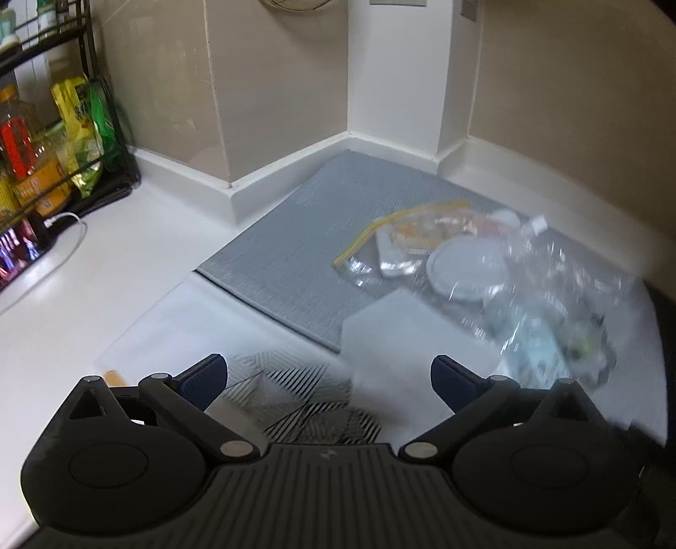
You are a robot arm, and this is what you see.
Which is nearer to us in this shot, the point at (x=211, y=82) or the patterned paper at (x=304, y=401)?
The patterned paper at (x=304, y=401) is in front.
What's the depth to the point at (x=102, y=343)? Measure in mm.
Approximately 248 millimetres.
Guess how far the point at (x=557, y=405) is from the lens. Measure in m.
0.066 metres from the camera.
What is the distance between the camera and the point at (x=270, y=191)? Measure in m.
0.372 metres, roughly.
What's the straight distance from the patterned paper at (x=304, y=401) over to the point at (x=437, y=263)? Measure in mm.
About 166 millimetres apart.
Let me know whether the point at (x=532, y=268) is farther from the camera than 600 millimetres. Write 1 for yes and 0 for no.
0
